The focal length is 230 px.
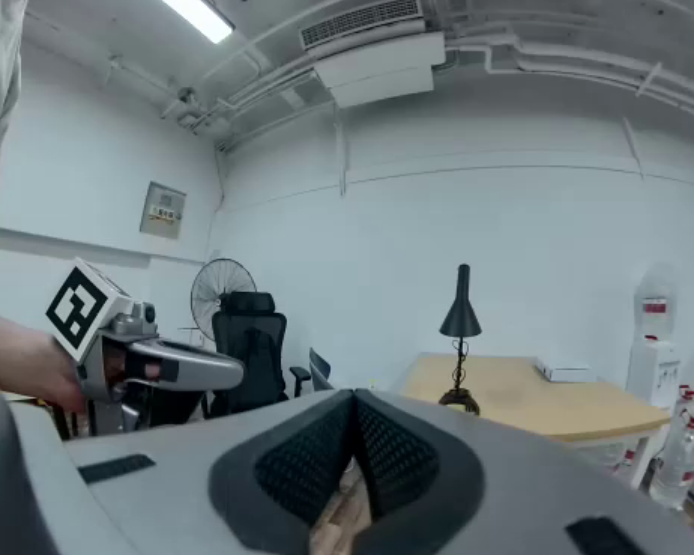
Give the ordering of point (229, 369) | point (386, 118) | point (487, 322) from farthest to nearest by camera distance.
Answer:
point (386, 118) → point (487, 322) → point (229, 369)

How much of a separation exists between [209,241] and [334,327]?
1932 mm

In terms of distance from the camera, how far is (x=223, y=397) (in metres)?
1.150

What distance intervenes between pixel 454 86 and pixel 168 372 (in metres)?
2.626

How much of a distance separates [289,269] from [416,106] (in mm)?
1937

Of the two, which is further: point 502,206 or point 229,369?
point 502,206

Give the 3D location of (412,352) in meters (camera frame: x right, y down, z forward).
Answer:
(0.476, 0.551, 1.574)

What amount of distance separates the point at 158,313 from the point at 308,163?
2194mm

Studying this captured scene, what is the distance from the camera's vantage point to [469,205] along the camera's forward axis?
59.43 inches

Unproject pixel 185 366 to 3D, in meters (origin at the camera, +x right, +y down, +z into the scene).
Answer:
(-0.134, 0.072, 0.159)

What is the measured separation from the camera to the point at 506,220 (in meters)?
1.391

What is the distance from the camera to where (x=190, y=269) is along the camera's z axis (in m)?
2.352

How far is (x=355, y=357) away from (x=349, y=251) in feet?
2.794

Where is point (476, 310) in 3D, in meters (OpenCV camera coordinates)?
(0.899, 0.229, 1.428)

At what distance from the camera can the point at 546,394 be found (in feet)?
2.181

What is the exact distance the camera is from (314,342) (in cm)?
190.2

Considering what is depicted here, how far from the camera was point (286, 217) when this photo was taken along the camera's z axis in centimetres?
216.3

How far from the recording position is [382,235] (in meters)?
1.759

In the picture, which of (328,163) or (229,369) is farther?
(328,163)

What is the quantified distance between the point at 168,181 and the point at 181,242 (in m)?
0.691

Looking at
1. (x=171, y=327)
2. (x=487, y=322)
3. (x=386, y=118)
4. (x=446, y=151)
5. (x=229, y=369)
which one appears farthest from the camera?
(x=171, y=327)

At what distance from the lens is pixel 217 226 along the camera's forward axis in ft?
8.445

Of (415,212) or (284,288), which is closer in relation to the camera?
(415,212)
